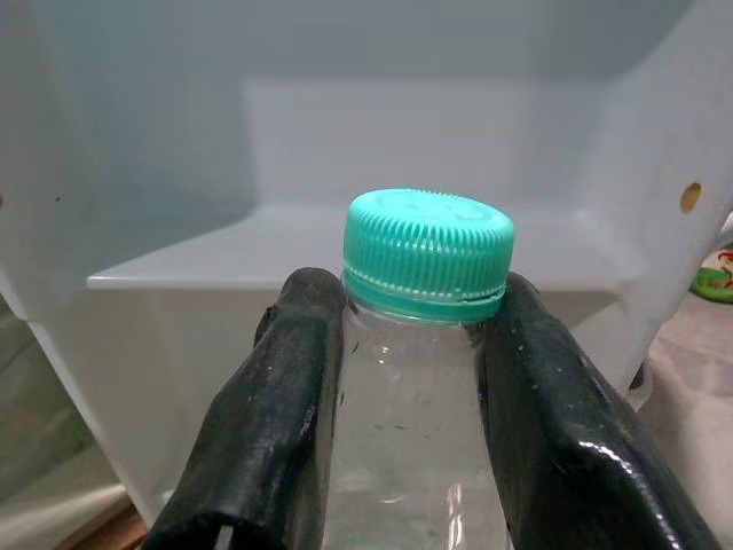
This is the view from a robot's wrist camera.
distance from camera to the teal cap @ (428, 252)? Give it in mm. 72 mm
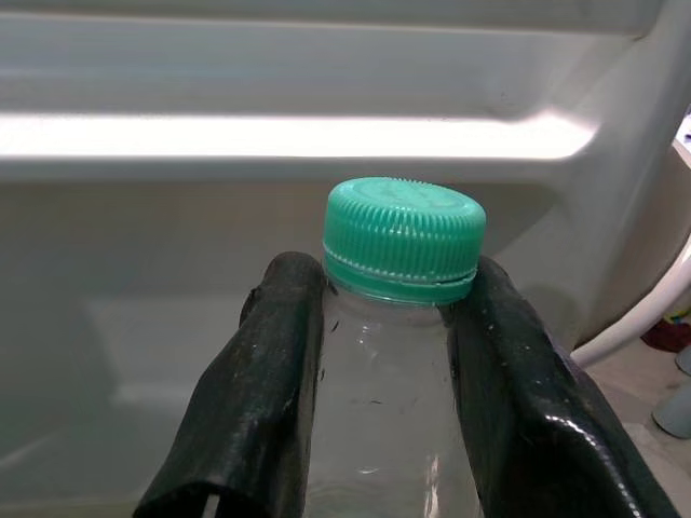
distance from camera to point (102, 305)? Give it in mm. 228 mm
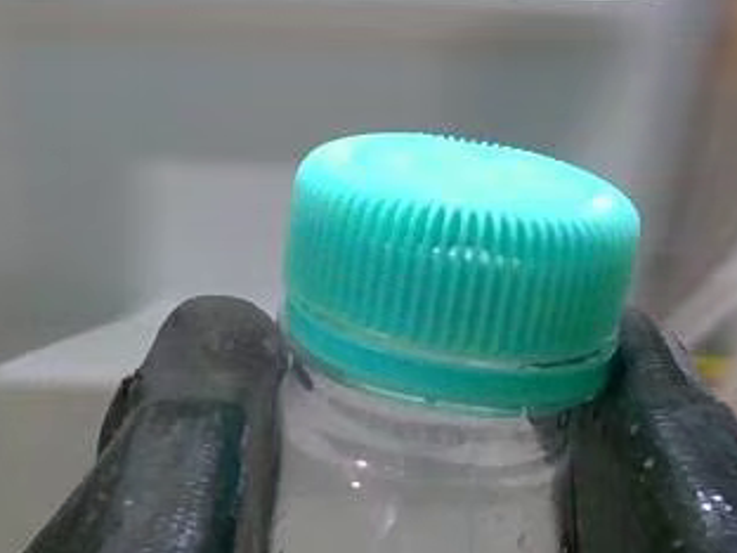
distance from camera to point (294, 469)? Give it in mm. 83 mm
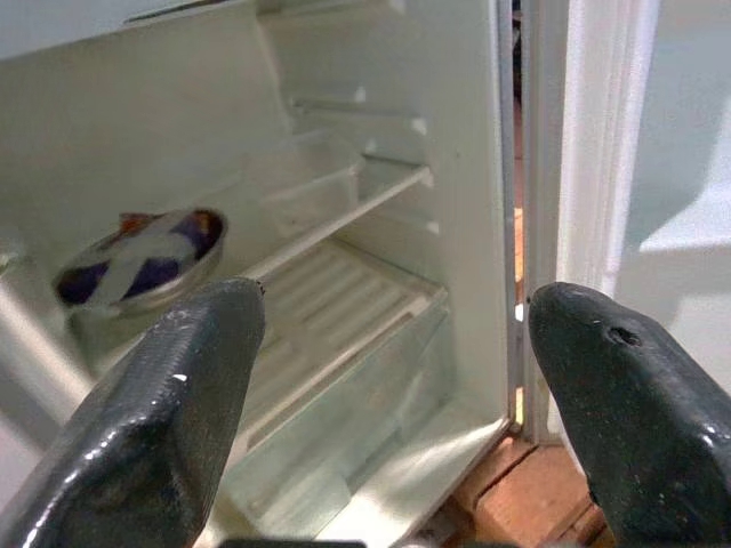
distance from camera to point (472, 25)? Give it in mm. 404 mm
